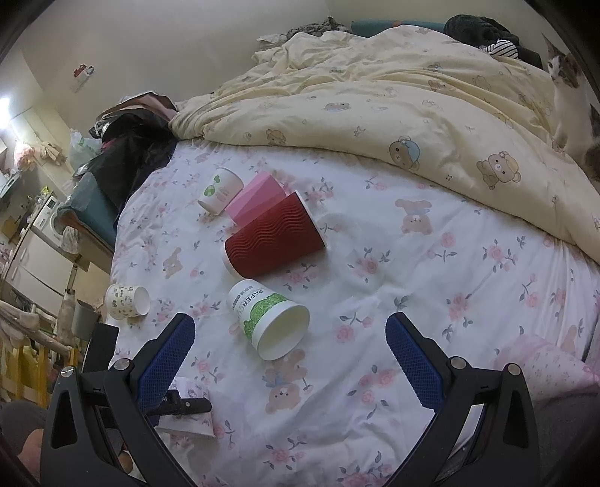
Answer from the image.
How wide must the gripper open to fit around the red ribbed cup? About 70 mm
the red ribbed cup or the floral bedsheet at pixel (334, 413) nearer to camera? The floral bedsheet
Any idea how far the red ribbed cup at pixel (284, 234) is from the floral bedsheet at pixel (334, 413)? About 211 mm
